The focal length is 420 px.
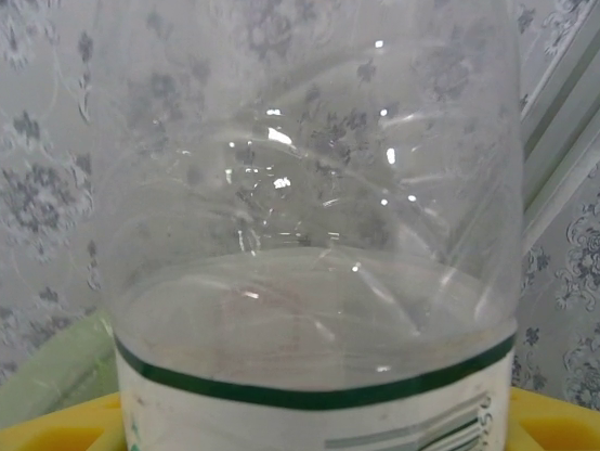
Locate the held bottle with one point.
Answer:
(315, 303)

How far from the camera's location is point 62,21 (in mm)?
197

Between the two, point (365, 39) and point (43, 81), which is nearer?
point (43, 81)

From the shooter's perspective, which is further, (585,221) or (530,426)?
(585,221)

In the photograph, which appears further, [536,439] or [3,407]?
[3,407]

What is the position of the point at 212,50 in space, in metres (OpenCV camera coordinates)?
(-0.062, -0.126, 0.307)

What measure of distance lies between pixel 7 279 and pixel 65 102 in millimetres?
137

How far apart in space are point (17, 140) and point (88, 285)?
4.46 inches

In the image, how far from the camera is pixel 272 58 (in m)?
0.32

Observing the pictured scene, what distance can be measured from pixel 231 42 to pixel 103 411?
285mm

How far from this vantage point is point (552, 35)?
0.25 metres

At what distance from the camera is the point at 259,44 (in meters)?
0.31

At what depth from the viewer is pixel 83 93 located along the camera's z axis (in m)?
0.22

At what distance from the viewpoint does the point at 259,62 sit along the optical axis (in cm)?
31.6

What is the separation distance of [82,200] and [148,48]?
0.388 feet

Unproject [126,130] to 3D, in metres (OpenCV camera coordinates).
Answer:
(-0.132, -0.072, 0.323)

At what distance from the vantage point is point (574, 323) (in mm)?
274

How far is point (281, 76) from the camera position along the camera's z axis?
0.32 m
